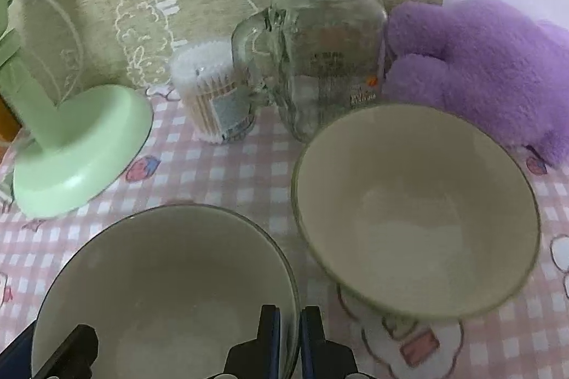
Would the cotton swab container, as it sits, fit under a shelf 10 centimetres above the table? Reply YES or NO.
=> YES
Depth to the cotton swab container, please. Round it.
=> 21 centimetres
